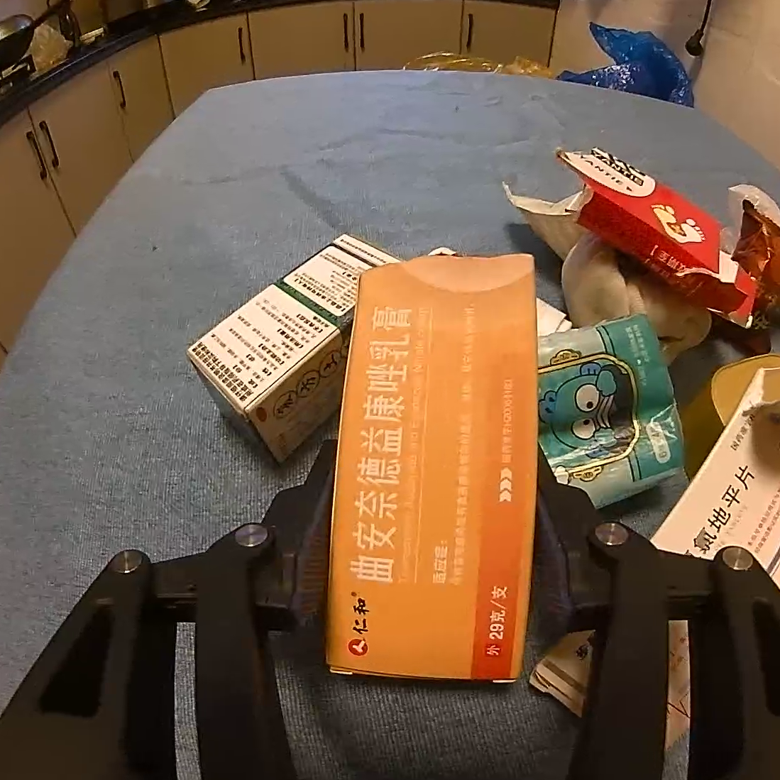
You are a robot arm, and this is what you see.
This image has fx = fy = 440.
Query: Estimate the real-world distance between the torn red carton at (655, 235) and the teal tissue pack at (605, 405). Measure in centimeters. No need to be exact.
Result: 6 centimetres
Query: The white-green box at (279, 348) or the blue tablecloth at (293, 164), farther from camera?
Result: The blue tablecloth
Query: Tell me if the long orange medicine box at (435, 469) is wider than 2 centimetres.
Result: Yes
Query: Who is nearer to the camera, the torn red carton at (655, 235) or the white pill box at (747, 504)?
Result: The white pill box
